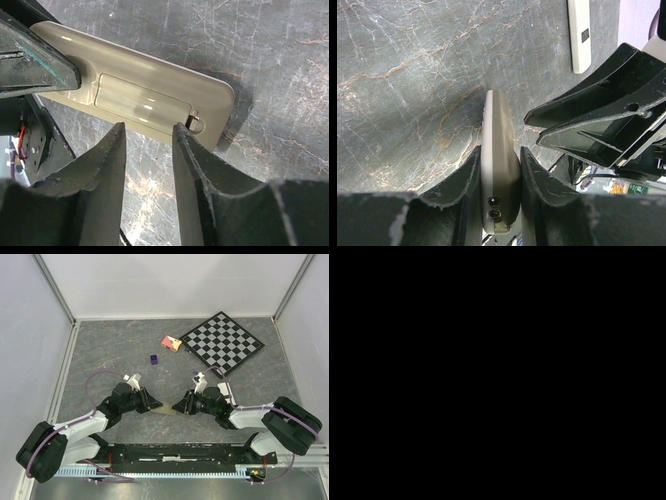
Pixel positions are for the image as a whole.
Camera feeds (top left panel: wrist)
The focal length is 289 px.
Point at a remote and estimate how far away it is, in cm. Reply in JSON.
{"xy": [137, 91], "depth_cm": 16.5}
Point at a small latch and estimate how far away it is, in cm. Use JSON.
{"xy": [195, 121], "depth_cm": 16.4}
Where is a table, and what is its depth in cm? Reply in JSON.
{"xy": [304, 35], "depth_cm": 14.7}
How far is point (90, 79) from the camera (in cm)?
17.0
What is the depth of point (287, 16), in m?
0.154
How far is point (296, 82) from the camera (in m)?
0.149
